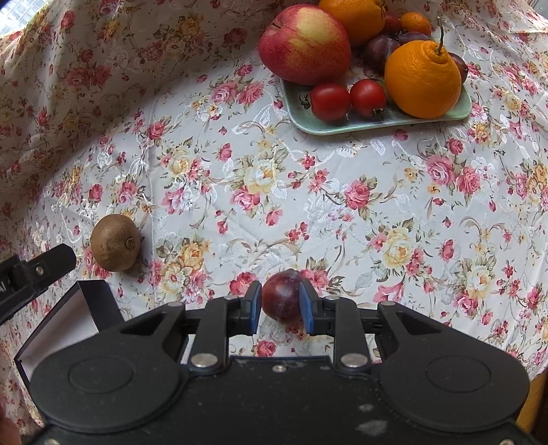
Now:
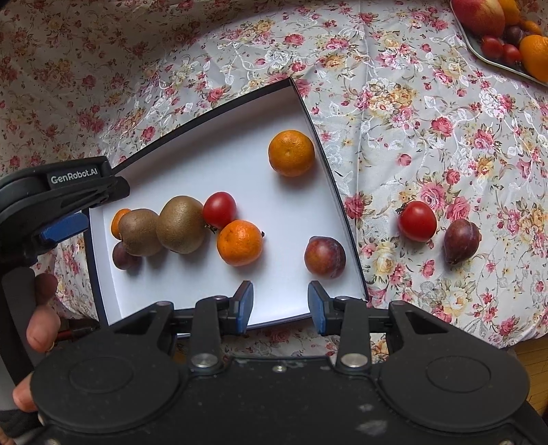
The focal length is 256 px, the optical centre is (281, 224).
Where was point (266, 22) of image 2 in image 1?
[77, 168]
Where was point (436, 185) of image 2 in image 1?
hidden
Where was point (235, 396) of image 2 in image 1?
on the gripper
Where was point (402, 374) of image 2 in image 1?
on the gripper
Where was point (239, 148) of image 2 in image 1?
[84, 333]
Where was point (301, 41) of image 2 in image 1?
[100, 195]
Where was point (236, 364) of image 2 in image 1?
on the gripper
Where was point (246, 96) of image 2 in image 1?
[61, 301]
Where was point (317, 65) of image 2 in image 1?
hidden
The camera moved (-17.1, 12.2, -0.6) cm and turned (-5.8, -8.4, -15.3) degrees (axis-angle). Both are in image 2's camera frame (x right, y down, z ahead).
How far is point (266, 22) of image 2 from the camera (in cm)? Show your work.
Match in image 1: (77, 168)
Lens distortion: too large to triangulate
Depth by eye ≈ 27.2 cm
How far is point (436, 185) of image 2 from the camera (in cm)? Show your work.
Match in image 1: hidden, so can't triangulate
Depth by eye ≈ 20.5 cm
